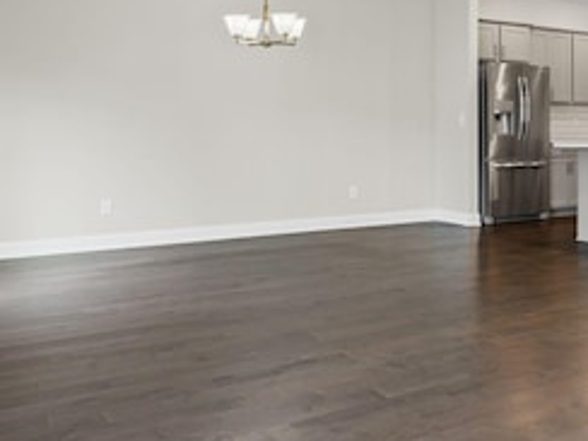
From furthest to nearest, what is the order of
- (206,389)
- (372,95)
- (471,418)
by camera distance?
(372,95), (206,389), (471,418)

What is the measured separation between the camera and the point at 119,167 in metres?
6.83

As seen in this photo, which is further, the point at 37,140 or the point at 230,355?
the point at 37,140

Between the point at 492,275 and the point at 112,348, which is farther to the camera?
the point at 492,275

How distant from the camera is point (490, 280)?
4.97m

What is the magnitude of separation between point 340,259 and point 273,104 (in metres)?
2.07

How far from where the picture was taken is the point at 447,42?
781 centimetres

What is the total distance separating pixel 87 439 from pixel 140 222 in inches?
172

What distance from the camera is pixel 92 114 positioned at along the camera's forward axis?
6700 millimetres

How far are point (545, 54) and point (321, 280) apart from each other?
16.3 feet

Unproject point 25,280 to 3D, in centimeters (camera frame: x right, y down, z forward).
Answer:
(-176, 37, 554)

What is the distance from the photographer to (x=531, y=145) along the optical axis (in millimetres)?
8000

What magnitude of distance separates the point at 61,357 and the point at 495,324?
208 centimetres

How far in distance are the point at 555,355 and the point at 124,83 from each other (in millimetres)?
4718

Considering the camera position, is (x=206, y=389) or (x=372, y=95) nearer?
(x=206, y=389)

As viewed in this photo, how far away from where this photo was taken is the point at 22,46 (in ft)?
21.1

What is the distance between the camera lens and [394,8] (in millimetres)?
7902

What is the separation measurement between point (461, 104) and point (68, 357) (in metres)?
5.18

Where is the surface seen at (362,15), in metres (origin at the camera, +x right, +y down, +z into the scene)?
(0.73, -2.17, 7.72)

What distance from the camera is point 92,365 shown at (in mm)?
3560

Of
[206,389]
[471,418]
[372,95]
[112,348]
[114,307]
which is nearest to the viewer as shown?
[471,418]

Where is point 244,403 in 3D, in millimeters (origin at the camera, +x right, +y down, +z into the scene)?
(-162, 674, 2982)

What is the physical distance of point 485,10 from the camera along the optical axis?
8.31 m
